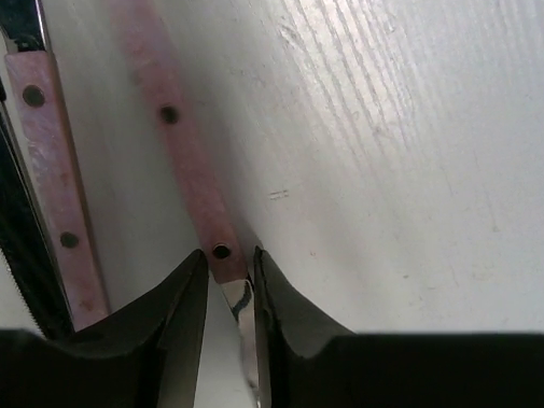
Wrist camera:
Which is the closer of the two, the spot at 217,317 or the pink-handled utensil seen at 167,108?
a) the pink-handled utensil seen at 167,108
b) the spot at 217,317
a)
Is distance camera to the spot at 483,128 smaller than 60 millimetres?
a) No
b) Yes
a)
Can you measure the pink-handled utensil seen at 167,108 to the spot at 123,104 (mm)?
13 millimetres.
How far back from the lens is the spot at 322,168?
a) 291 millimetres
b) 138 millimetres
b)
